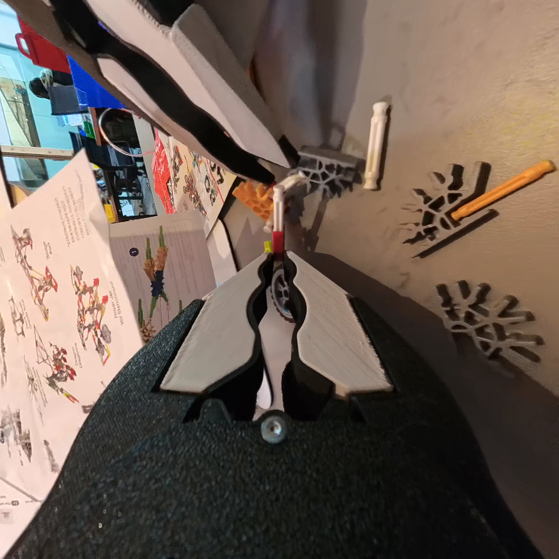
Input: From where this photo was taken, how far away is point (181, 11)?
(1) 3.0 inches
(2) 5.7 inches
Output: 1
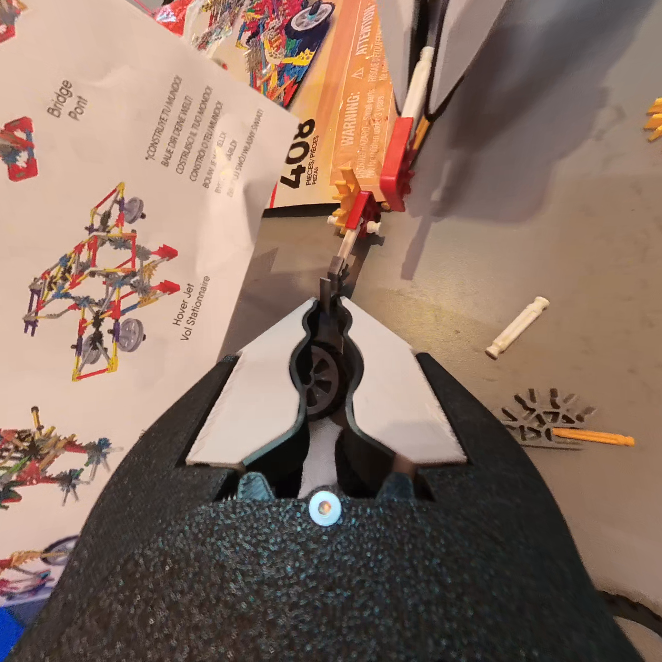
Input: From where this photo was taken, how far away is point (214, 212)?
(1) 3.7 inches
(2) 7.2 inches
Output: 1
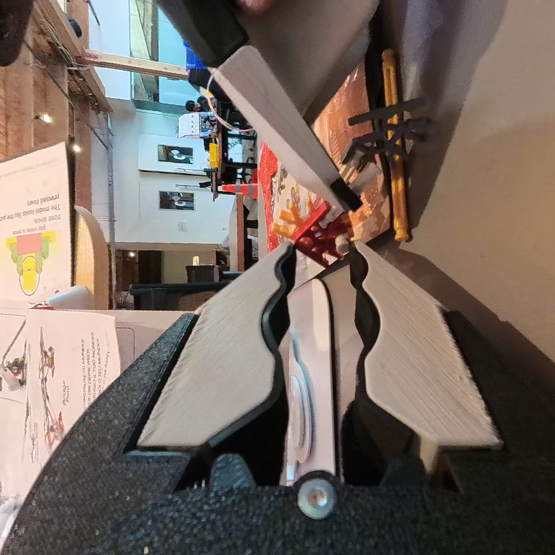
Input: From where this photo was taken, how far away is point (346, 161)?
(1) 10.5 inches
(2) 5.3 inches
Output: 2
